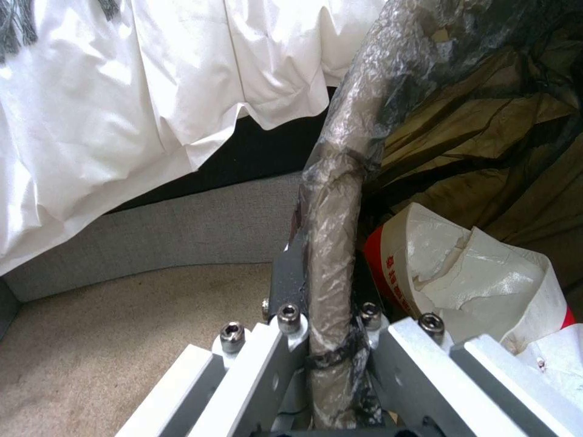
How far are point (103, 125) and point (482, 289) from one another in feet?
1.635

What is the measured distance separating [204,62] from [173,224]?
1.130ft

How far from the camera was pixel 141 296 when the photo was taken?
68.0cm

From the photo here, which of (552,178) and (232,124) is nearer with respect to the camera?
(552,178)

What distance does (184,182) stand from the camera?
0.616 metres

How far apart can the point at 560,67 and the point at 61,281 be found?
912mm

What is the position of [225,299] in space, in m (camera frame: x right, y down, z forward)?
(-0.142, 0.128, 0.642)

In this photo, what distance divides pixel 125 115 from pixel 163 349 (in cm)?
33.3

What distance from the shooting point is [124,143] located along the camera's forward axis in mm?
461

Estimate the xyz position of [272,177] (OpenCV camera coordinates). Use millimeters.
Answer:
(-39, -70, 633)

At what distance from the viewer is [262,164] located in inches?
24.09

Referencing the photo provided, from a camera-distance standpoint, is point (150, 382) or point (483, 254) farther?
point (150, 382)

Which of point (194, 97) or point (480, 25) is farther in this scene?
point (194, 97)

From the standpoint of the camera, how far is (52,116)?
0.417 metres

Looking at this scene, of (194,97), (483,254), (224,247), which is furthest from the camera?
(224,247)

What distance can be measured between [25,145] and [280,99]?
0.374 metres

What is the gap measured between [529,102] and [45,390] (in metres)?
0.760

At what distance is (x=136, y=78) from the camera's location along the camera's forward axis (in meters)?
0.424

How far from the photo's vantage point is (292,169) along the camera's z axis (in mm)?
625

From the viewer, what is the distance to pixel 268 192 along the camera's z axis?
64.4 cm

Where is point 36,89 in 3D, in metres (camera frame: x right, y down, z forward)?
(-0.350, -0.136, 0.401)

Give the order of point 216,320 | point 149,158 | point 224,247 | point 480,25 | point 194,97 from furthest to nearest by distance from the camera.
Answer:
point 224,247 → point 216,320 → point 149,158 → point 194,97 → point 480,25

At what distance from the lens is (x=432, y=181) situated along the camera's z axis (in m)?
0.227
